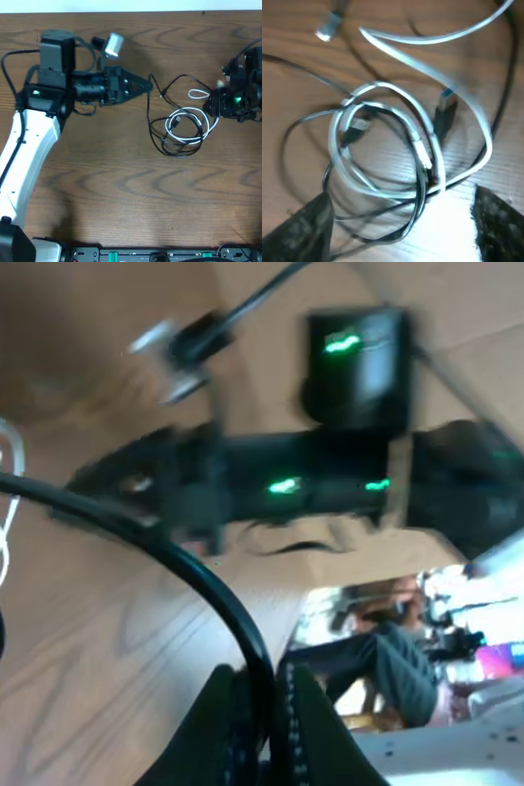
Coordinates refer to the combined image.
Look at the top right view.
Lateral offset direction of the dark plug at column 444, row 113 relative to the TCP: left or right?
right
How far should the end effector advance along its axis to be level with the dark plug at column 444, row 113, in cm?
11.2
